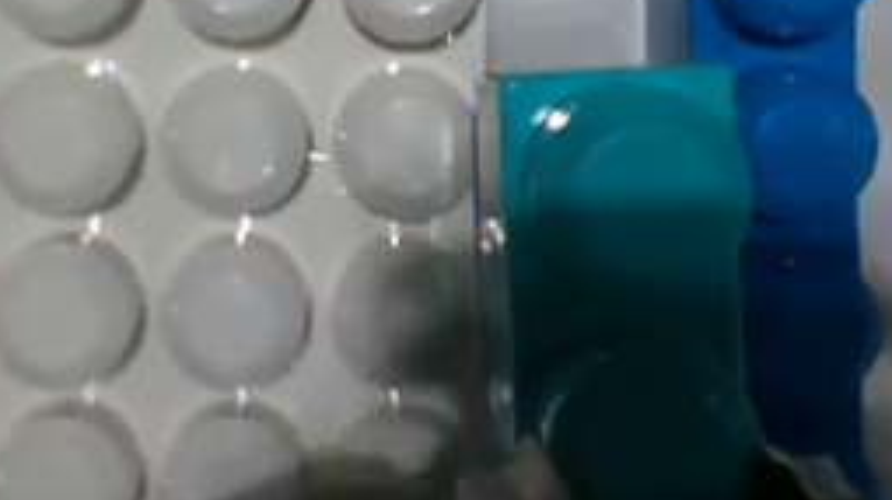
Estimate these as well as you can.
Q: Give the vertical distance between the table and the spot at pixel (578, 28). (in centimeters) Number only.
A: 0.0
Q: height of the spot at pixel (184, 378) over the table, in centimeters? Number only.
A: 2.4
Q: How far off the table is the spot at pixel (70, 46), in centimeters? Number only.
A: 2.5
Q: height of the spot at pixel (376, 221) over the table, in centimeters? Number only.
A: 2.4
